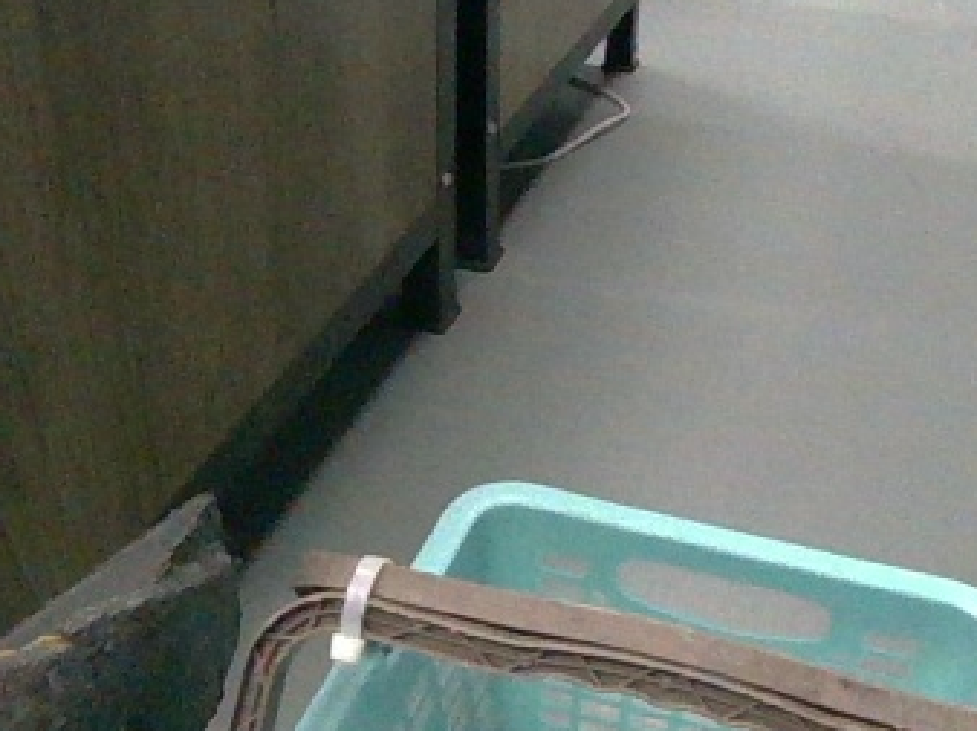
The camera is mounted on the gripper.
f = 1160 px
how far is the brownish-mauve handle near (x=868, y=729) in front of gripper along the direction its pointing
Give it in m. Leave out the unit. 0.159
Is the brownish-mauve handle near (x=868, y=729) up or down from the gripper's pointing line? down
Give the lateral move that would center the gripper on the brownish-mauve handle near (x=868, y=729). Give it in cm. right: 7.1
